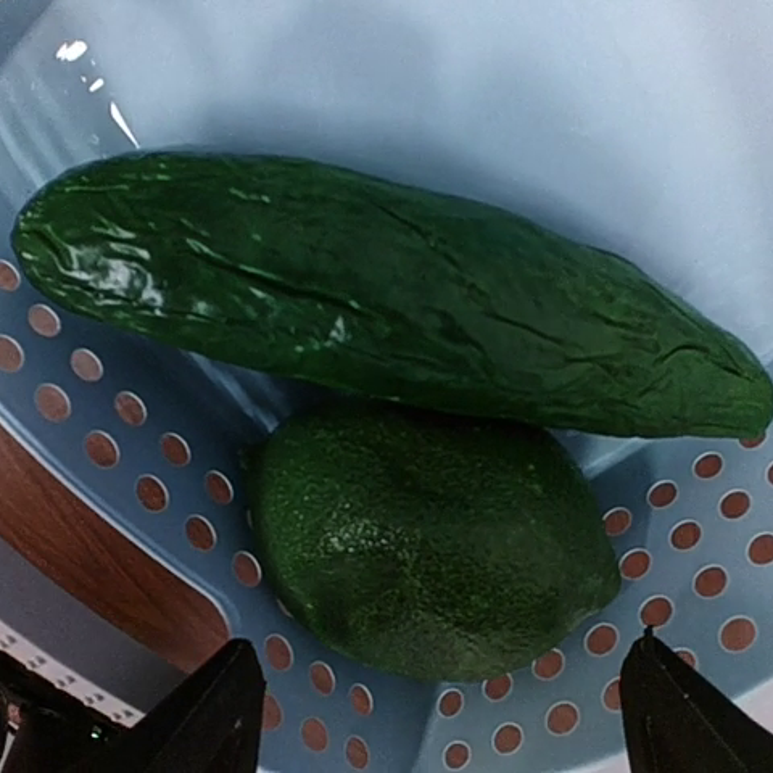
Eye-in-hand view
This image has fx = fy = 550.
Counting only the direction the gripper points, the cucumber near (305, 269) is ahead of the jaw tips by 25 mm.
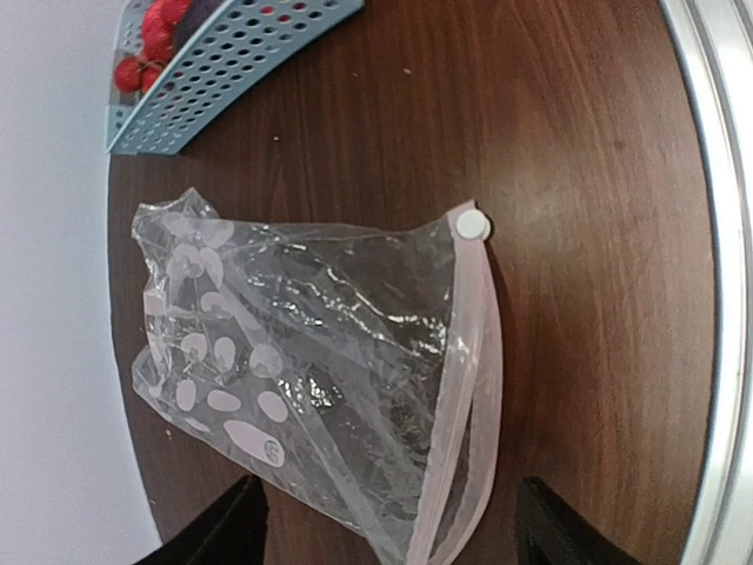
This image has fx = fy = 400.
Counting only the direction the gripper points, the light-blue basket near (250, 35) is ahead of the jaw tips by 211 mm.
